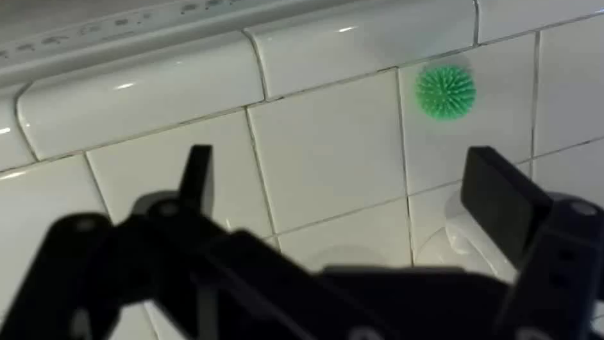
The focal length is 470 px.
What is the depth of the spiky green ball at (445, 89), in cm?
32.2
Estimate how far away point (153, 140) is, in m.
0.318
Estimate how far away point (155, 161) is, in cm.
32.4
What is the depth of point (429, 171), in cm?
37.3
